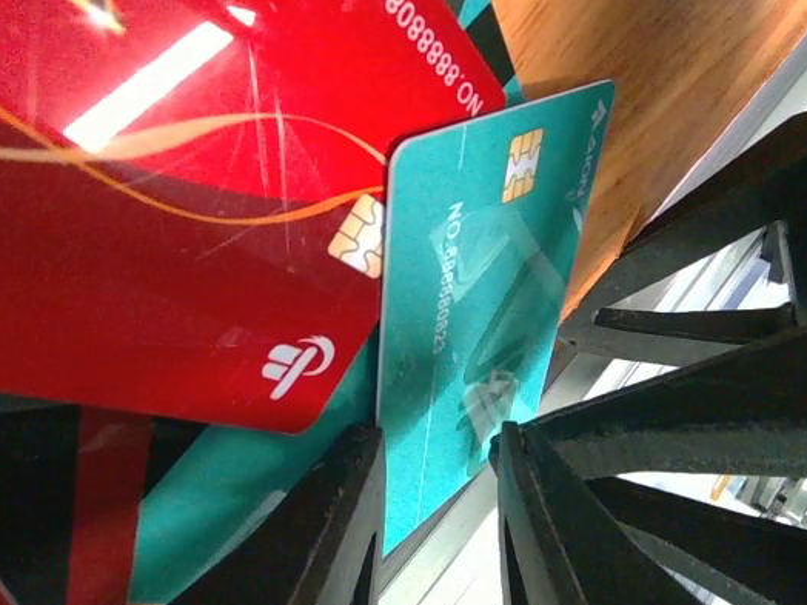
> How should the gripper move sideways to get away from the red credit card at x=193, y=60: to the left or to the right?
right
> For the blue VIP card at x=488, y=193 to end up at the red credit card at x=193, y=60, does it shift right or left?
left
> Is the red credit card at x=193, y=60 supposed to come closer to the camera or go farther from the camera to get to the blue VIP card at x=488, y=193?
farther
